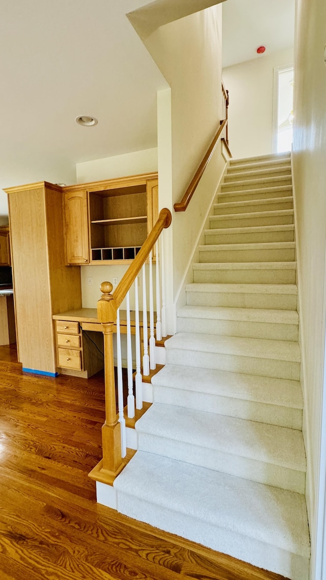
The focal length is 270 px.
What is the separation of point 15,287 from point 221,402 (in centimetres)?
293

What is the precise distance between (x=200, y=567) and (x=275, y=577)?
32 cm

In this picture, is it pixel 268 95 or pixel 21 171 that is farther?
pixel 268 95

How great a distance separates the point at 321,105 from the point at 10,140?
9.73ft

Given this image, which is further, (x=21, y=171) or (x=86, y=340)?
(x=21, y=171)

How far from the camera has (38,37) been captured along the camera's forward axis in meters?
1.57

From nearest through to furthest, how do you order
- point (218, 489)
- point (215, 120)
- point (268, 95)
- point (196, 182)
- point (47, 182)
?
point (218, 489) → point (196, 182) → point (47, 182) → point (215, 120) → point (268, 95)

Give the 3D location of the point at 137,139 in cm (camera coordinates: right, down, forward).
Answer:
(-27, -162, 296)

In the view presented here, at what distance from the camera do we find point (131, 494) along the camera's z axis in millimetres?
1425

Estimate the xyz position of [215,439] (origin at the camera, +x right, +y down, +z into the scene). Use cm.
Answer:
(28, 81, 148)

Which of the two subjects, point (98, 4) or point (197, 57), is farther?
point (197, 57)

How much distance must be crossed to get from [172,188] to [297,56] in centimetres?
190

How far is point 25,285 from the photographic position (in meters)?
3.39

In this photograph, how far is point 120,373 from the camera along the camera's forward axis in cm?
159

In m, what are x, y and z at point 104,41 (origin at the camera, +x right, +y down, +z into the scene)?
(-0.34, -1.47, 1.62)

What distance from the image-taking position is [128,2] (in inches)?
55.5

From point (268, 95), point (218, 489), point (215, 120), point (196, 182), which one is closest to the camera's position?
point (218, 489)

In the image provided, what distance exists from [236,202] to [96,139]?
1.75m

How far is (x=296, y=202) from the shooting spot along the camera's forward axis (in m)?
2.53

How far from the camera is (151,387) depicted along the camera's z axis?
74.4 inches

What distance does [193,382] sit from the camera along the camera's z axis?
178cm

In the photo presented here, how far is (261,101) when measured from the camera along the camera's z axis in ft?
17.3
